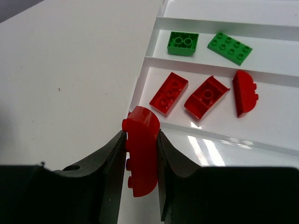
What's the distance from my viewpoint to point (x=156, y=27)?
Around 32.7 cm.

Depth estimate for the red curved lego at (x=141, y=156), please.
Around 13.1 cm.

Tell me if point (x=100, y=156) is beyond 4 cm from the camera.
Yep.

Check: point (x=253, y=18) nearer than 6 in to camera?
Nope.

